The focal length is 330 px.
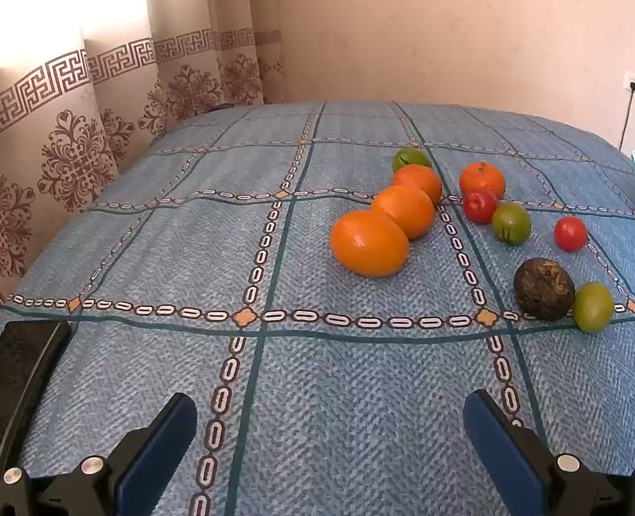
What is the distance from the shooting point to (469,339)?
0.486ft

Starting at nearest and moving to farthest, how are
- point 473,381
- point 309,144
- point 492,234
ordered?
point 473,381 < point 492,234 < point 309,144

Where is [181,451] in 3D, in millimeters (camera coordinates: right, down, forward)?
(-44, 59, 84)

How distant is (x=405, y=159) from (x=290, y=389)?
21.1cm

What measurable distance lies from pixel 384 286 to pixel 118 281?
17.3cm

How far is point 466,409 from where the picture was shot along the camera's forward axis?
0.320ft

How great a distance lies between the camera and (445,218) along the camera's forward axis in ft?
0.761

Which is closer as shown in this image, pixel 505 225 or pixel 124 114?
pixel 505 225

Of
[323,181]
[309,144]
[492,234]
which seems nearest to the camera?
[492,234]

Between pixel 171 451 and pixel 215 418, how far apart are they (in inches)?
1.72

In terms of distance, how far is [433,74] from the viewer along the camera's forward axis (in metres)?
1.048

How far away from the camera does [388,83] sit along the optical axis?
3.601 ft

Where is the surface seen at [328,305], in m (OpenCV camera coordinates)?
(0.006, 0.024, 0.169)

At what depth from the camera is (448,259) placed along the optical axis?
0.197m

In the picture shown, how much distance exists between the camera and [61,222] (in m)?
0.332

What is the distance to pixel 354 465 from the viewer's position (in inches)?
4.11

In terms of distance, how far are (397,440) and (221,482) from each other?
7.1 cm

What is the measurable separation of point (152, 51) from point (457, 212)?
0.539 m

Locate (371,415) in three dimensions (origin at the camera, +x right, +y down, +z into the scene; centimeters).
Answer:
(2.2, 6.3, 12.1)

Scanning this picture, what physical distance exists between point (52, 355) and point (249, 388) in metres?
0.130

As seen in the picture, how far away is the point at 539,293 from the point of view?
0.482 ft

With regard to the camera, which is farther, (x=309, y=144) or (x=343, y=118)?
(x=343, y=118)

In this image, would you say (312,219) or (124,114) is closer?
(312,219)
